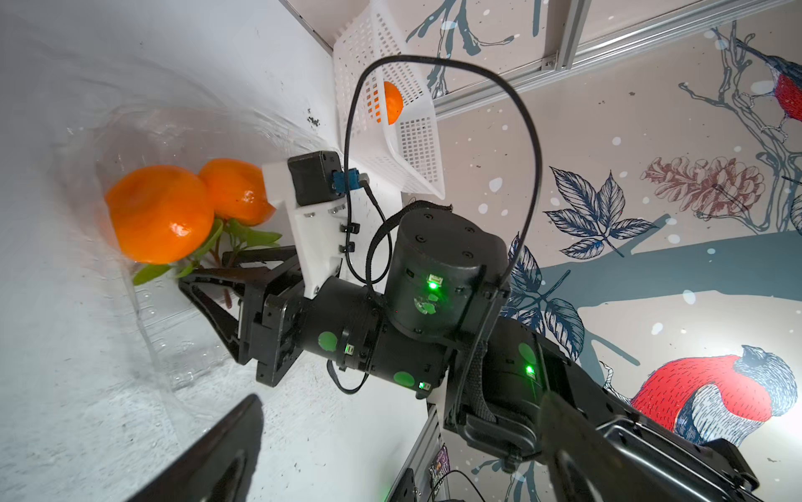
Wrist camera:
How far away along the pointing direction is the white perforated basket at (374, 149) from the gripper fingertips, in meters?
0.39 m.
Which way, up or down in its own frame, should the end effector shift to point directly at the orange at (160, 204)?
The gripper should go up.
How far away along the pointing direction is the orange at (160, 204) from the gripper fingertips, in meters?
0.09 m.
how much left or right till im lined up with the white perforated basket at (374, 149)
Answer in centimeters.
It comes to 4 cm to the left.
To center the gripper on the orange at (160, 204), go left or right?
Hmm, left.
